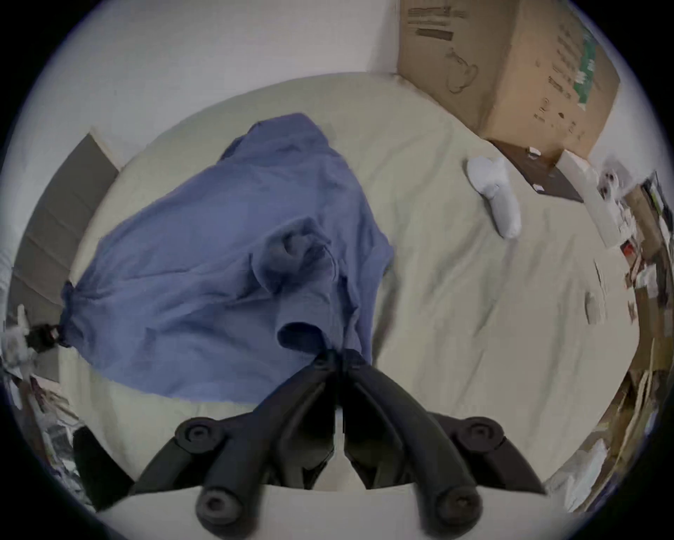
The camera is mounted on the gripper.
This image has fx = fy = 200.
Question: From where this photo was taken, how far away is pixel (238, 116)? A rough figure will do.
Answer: 38 cm.

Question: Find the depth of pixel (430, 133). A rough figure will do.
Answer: 27 cm.

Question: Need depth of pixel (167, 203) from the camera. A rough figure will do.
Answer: 23 cm.

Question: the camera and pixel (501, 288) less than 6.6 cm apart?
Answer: No.

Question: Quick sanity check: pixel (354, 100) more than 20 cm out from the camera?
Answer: Yes.

